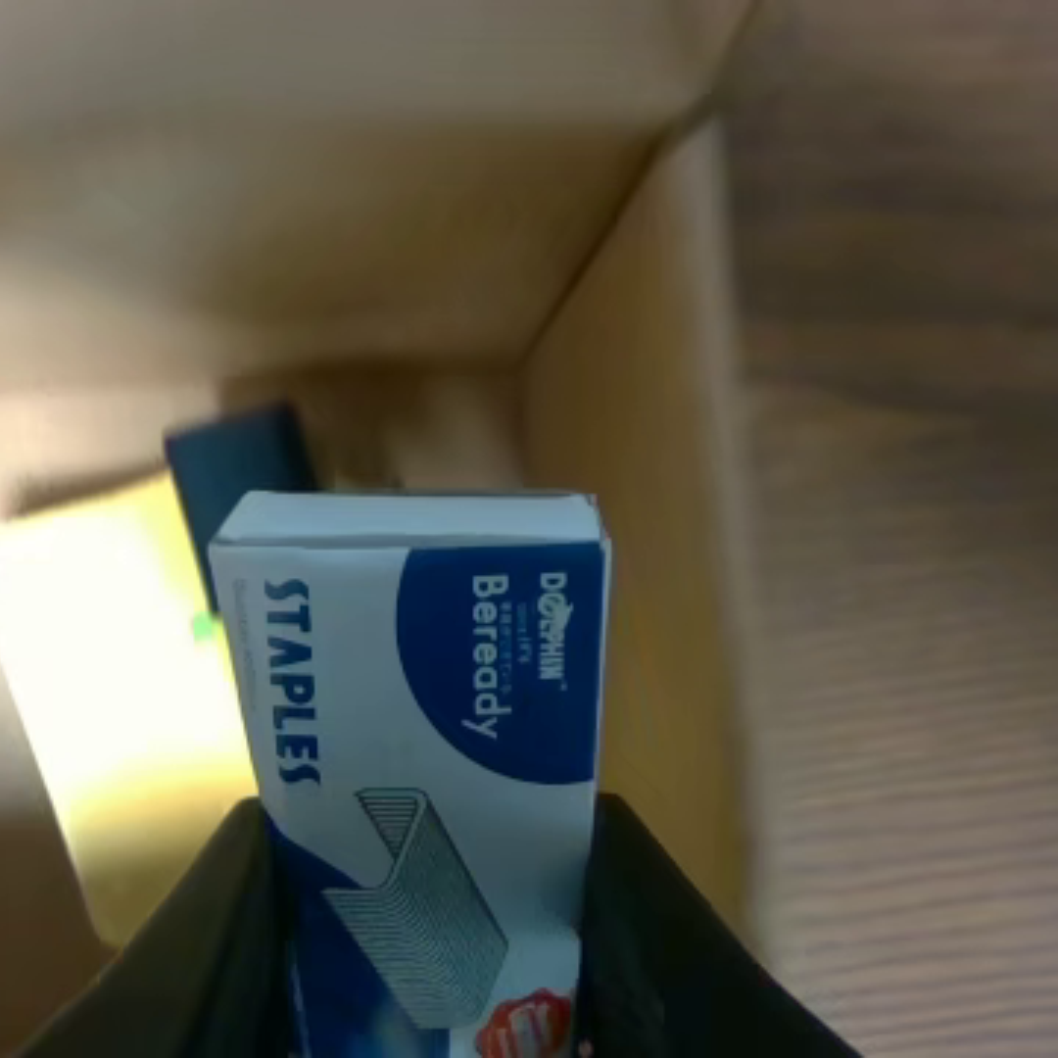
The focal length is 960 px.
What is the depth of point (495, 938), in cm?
8.4
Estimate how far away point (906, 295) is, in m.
0.206
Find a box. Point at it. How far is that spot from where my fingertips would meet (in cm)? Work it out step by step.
Where the fingertips would meet: pixel (418, 875), depth ≈ 9.5 cm
Box: pixel (412, 603), depth ≈ 7.5 cm
Forward = object depth − fingertip depth = 7.5 − 9.5 = -2.0 cm
Right of the fingertips ≈ 0.0 cm
Down from the fingertips ≈ -2.9 cm
Straight-line distance = √(forward² + right² + down²) = √((-2.0)² + 0.0² + (-2.9)²) = 3.5 cm
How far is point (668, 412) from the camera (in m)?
0.114
